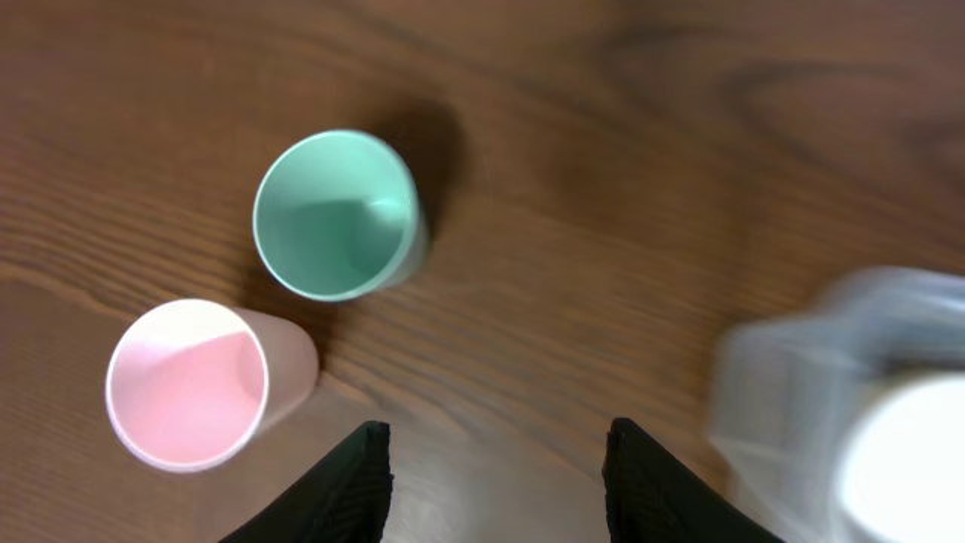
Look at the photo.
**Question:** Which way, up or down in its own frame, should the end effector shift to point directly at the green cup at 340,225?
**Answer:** To aim directly at the green cup at 340,225, the end effector must shift, in its own frame, down.

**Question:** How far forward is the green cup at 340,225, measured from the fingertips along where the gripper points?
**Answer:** 0.207 metres in the pointing direction.

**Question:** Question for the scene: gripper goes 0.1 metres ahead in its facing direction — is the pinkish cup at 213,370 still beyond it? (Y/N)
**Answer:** Y.

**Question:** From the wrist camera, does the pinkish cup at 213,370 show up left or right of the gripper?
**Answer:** The answer is left.

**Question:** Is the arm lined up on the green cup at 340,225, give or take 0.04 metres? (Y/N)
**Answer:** N.

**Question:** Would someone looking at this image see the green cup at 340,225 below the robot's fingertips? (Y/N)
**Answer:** N.

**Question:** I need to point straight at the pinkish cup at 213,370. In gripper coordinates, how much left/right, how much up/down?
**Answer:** It's 0.158 metres left and 0.104 metres down in the gripper's frame.

